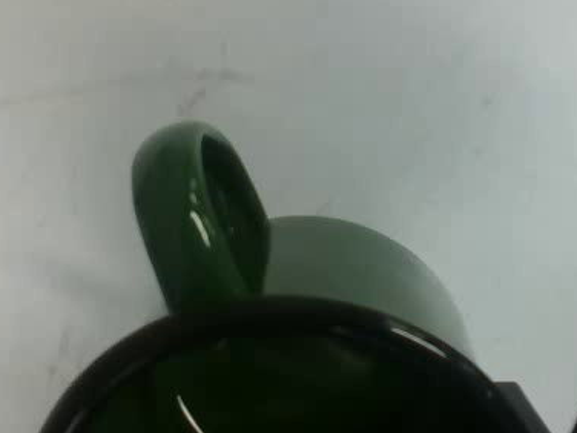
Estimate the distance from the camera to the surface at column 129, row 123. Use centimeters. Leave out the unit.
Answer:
29.5
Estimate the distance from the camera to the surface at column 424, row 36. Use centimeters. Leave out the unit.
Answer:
30.0
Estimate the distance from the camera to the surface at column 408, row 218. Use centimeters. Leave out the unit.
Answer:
29.6
